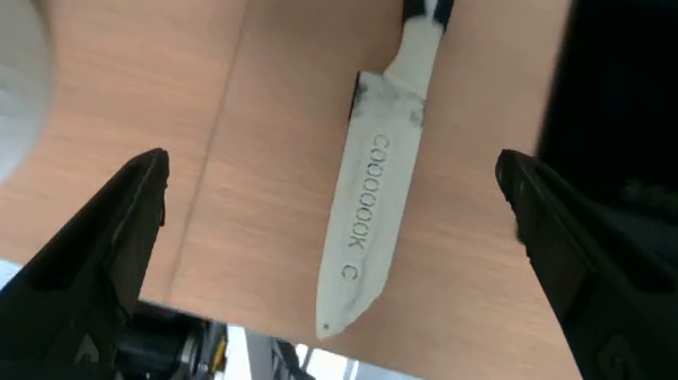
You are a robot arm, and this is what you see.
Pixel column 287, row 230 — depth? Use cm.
28.5 centimeters.
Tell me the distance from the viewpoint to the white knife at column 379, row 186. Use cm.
27.6 centimeters.
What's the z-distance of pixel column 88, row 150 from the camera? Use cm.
27.7 centimeters.
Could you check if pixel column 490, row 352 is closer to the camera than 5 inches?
Nope.
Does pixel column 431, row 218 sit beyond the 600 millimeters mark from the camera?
Nope.
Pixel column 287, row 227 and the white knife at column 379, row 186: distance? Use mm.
65 millimeters.
